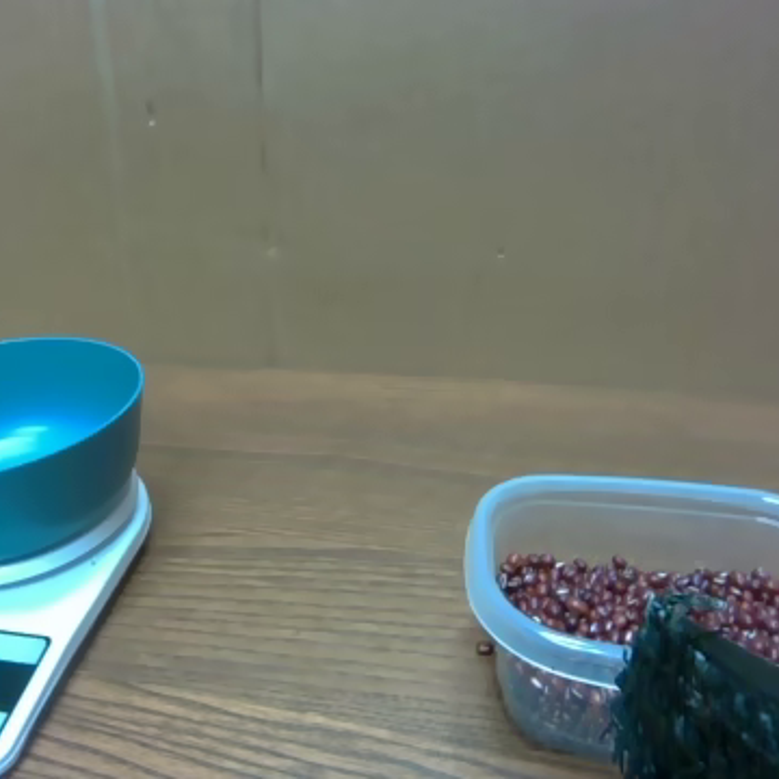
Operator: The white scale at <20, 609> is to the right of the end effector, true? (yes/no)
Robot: no
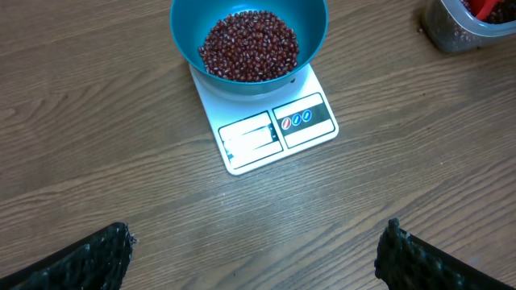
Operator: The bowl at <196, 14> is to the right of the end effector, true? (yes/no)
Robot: no
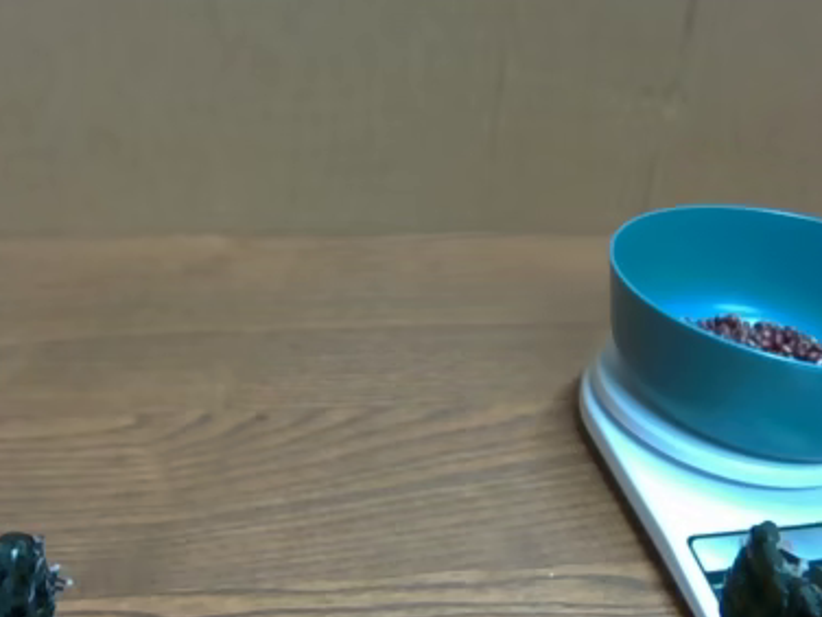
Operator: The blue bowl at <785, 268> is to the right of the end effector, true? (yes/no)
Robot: yes
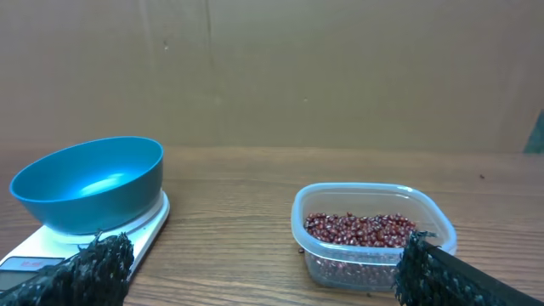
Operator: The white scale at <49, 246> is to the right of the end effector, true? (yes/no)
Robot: no
